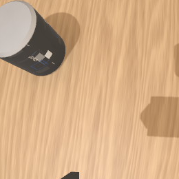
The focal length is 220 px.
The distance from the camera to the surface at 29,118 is 33.1 cm.
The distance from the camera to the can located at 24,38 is 22.8 cm.
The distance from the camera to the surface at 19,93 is 34.2 cm.
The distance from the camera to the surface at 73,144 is 30.9 cm.
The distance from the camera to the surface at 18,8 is 23.7 cm.
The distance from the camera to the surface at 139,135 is 29.0 cm.
